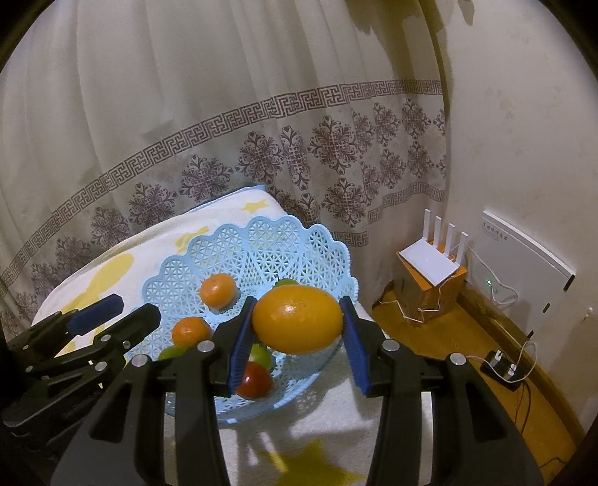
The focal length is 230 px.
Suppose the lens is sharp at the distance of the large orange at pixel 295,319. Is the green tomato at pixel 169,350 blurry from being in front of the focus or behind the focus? behind the focus
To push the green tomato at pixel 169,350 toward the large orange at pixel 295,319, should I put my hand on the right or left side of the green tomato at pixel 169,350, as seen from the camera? left
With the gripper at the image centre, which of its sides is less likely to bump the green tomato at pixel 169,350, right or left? right
